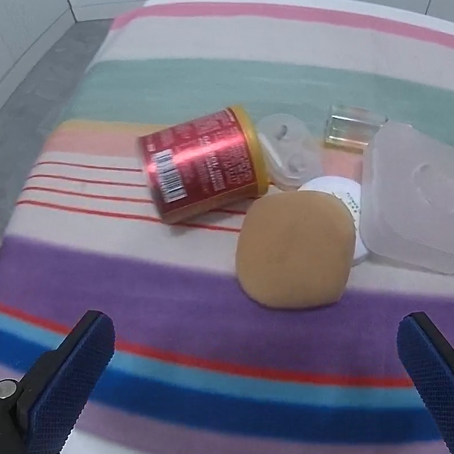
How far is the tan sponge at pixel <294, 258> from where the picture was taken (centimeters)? 17.6
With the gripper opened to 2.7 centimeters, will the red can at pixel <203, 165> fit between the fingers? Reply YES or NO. NO.
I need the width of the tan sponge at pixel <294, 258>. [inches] 2.4
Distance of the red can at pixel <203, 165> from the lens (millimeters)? 179
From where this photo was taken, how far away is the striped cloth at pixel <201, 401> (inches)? 6.6
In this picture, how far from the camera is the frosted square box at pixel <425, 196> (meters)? 0.185
